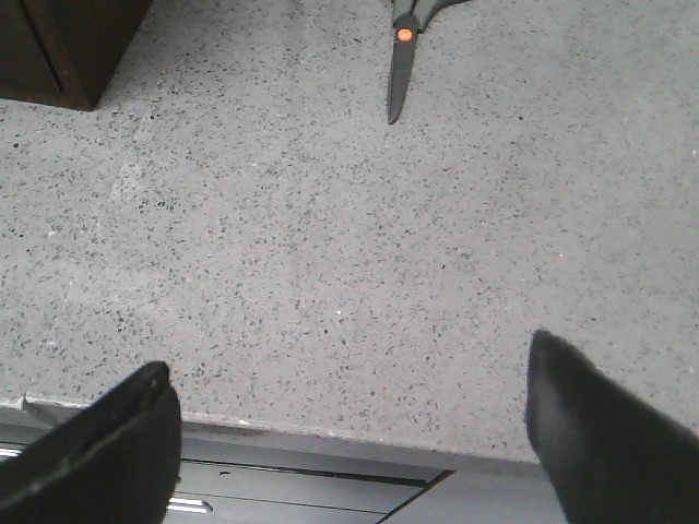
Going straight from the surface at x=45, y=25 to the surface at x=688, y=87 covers 41.1 cm.
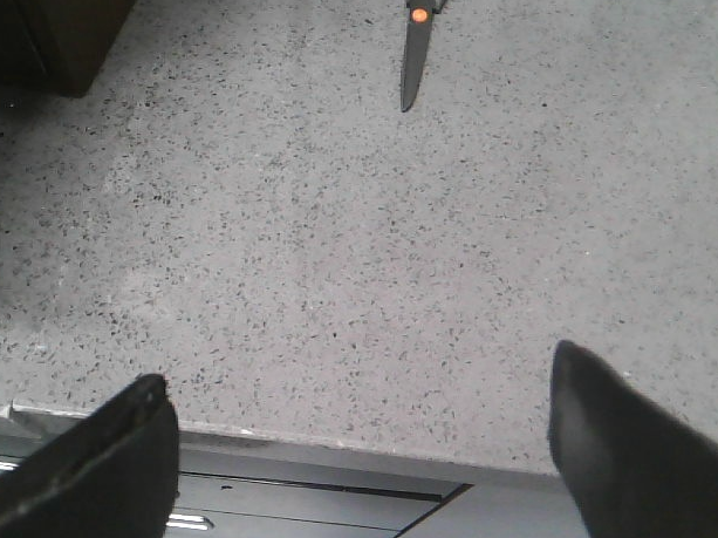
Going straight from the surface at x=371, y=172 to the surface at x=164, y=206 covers 11.0 cm.
